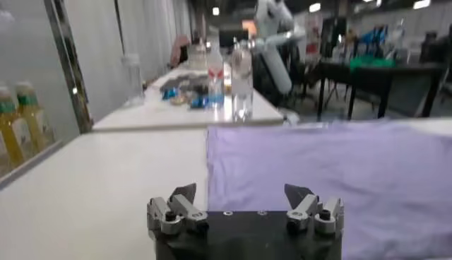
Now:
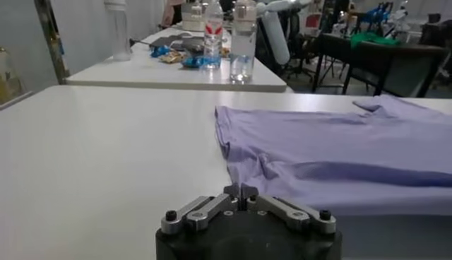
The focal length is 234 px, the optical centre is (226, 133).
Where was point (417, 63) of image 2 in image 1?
[417, 81]
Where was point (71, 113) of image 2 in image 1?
[98, 158]
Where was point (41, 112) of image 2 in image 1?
[73, 159]
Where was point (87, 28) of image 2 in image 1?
[103, 75]
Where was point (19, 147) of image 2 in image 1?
[60, 190]
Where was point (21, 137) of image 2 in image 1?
[60, 182]
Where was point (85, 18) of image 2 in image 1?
[101, 66]
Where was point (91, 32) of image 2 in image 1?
[106, 78]
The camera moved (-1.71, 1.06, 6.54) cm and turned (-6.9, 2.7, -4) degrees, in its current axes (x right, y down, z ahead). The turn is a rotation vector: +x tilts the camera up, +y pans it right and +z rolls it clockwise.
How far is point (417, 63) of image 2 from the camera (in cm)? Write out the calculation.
In image 1: (417, 81)
Lens distortion: small
Without the rotation = (417, 81) rotated by (6.9, -2.7, 4) degrees = (409, 66)
Parallax in x = 409 − 417 = -8 px, too small to triangulate
Depth by eye ≈ 211.6 cm
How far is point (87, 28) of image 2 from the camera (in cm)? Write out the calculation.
In image 1: (103, 75)
Lens distortion: small
Without the rotation = (103, 75) rotated by (6.9, -2.7, 4) degrees = (89, 32)
Parallax in y = 32 − 28 = 4 px, too small to triangulate
Depth by eye ≈ 209.8 cm
